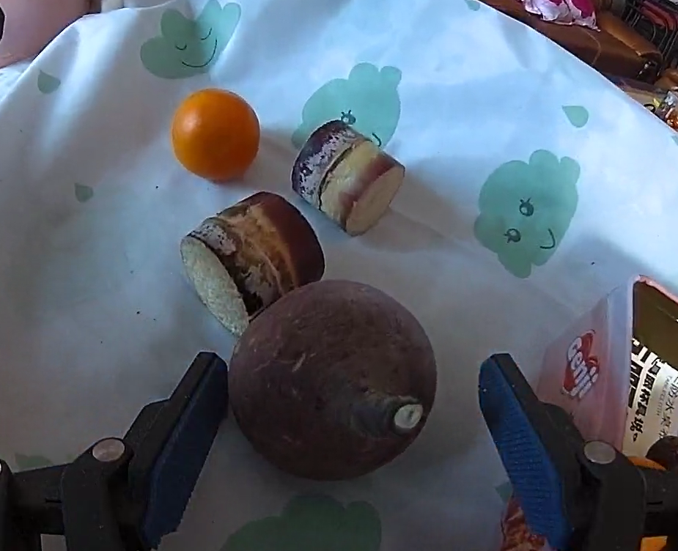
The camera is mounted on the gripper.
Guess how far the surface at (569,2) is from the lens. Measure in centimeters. 207.2 cm.
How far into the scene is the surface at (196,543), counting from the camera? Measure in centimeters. 9.6 cm.
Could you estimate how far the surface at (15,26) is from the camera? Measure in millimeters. 178 mm.
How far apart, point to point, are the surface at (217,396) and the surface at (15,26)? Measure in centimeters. 24.0 cm.
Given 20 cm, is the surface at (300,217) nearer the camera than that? Yep.
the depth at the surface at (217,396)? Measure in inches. 4.2 in.
